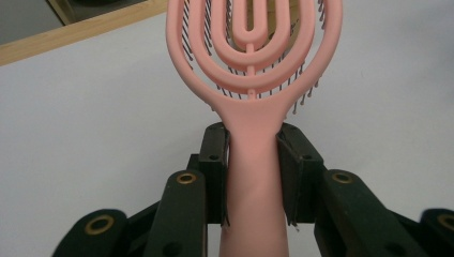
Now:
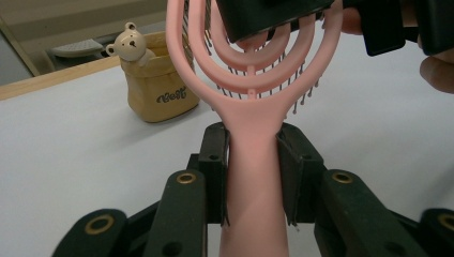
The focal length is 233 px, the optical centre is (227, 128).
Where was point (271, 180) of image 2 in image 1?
moved
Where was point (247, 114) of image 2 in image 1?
moved
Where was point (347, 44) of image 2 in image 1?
out of view
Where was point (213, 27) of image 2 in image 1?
moved
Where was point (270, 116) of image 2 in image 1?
moved
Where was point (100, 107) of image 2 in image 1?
hidden
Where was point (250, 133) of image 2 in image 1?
moved
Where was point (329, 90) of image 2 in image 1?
[425, 32]
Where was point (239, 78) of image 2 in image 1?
moved
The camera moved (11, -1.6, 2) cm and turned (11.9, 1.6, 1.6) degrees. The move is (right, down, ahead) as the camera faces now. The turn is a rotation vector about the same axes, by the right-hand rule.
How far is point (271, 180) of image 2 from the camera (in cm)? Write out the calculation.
Same point in image 1: it moved, so can't triangulate
Depth ≈ 8.0 cm
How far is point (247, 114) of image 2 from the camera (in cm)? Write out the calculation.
Same point in image 1: it moved, so can't triangulate
Depth ≈ 8.2 cm
